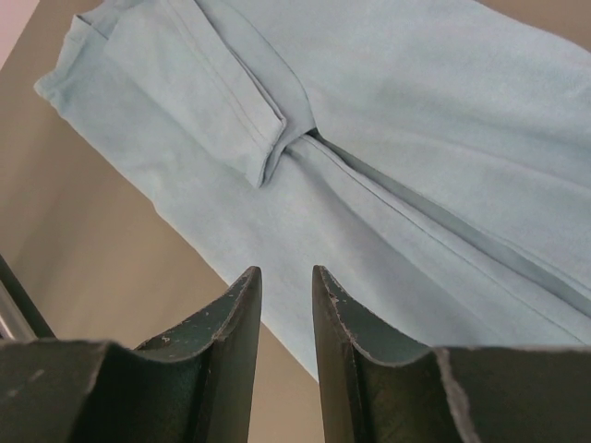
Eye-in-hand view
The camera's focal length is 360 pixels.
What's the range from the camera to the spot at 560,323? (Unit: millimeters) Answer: 181 mm
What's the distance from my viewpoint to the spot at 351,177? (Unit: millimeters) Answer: 228 mm
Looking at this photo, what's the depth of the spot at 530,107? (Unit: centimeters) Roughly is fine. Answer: 19 cm
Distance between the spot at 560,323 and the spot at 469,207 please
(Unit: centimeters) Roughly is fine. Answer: 7 cm
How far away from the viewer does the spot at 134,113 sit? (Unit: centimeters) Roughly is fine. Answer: 31 cm
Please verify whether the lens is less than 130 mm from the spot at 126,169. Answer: no
